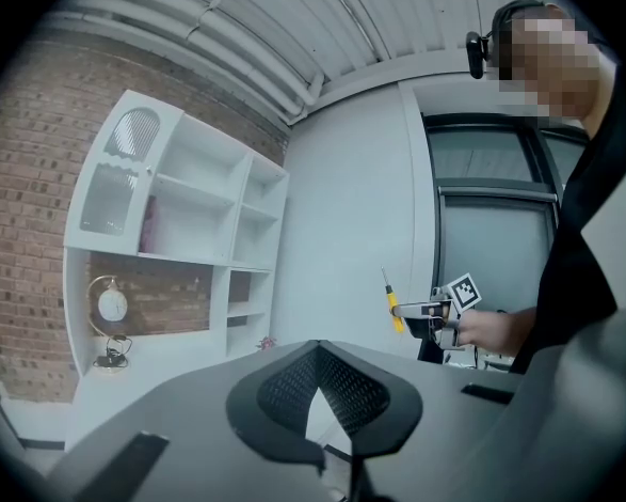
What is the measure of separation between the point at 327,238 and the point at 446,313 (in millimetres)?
795

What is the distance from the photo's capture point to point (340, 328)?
0.86 meters

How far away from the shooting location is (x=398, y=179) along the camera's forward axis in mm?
800

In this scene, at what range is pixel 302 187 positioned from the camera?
1221 mm

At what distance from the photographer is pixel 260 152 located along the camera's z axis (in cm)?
122.0

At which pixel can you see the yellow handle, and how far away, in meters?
[395,309], 0.324 meters

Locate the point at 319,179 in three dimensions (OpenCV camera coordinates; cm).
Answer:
(4.5, -52.2, 113.3)

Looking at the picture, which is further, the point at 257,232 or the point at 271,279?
the point at 257,232

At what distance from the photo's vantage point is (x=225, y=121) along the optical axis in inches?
37.22

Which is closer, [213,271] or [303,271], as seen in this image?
[213,271]

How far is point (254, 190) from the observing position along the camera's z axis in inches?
43.70

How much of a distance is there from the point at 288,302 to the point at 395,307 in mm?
904

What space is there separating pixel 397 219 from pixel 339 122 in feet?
3.19

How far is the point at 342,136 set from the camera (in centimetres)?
107.4

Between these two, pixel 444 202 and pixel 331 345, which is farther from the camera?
pixel 444 202

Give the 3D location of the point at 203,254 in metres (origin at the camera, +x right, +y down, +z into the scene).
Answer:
(-0.648, 0.016, 0.849)

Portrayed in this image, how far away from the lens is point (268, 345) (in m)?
0.77

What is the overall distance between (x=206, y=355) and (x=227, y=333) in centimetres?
24.8
